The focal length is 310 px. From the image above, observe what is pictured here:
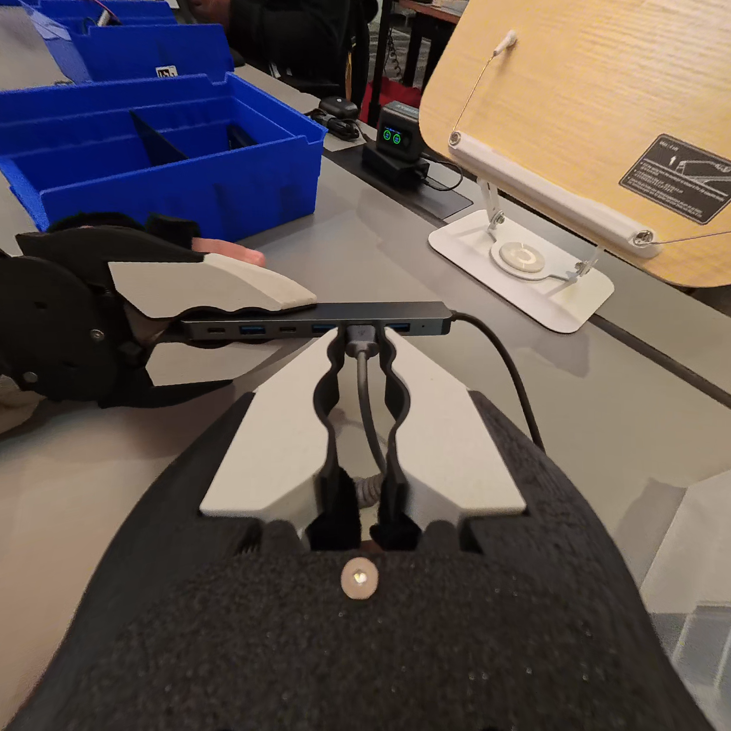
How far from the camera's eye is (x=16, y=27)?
2.530ft

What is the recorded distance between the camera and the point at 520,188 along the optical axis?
11.34 inches

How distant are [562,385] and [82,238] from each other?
0.379m

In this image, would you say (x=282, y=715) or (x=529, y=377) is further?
(x=529, y=377)

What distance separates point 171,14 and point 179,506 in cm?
112.4

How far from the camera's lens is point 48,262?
0.132 metres

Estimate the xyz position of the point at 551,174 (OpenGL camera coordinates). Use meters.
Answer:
(0.170, 0.175, -0.284)

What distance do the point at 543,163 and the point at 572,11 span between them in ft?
0.377

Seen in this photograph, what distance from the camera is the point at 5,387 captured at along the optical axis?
0.186 metres

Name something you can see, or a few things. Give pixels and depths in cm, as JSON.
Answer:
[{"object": "USB hub", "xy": [380, 312], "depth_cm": 16.5}, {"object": "bin", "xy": [218, 199], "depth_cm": 32.7}]

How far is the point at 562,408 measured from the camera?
30.3 cm

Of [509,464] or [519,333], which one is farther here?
[519,333]

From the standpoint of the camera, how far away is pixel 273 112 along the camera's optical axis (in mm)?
406

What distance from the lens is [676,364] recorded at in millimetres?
356

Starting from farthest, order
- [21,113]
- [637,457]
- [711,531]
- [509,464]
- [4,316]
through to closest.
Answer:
[21,113]
[637,457]
[711,531]
[4,316]
[509,464]

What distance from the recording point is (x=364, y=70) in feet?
3.958

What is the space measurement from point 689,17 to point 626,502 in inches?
14.42

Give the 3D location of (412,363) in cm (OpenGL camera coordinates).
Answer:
(1.6, 0.1, -10.7)
